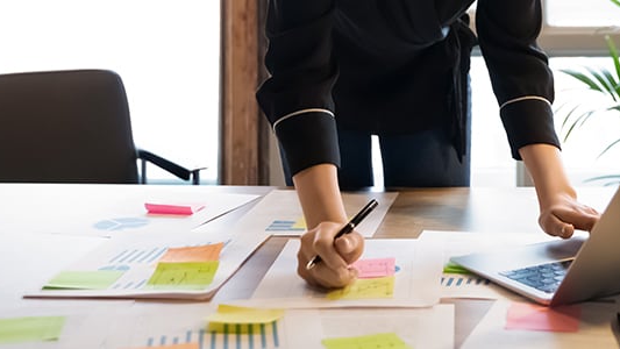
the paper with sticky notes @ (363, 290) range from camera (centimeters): 170
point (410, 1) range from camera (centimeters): 229
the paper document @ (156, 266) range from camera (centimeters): 181
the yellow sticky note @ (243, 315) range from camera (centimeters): 159
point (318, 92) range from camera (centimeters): 203
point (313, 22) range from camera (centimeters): 204
